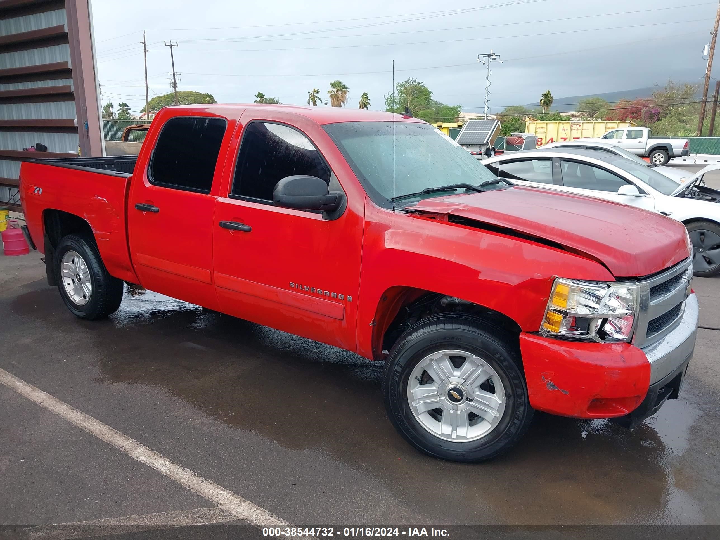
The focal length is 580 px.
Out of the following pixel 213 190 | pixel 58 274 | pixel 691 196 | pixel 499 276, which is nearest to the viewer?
pixel 499 276

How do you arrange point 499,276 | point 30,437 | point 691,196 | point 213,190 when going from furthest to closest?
point 691,196 > point 213,190 > point 30,437 > point 499,276

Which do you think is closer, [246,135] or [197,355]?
[246,135]

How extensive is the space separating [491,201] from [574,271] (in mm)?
868

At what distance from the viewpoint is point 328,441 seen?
3479mm

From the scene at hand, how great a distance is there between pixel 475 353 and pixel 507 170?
5829 millimetres

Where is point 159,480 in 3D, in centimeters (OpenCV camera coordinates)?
(-106, 111, 305)

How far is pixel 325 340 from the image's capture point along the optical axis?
373 cm

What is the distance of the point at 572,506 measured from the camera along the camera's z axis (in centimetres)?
290

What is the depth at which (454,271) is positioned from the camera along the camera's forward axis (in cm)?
300

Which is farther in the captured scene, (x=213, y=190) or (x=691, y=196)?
(x=691, y=196)

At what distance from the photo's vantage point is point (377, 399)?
406 centimetres

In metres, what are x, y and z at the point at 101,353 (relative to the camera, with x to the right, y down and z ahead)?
(-2.13, 0.69, 4.75)

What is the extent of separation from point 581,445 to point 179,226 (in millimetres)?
3118

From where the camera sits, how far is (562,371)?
9.12 ft

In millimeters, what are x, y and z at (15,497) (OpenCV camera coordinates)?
(-1735, 1145, 2904)

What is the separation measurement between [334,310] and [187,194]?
151 centimetres

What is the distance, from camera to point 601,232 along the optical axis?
9.92 feet

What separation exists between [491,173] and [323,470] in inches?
106

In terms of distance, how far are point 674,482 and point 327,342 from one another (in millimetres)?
2117

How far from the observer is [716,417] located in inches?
151

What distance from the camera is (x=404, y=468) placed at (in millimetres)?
3207

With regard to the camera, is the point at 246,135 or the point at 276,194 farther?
the point at 246,135
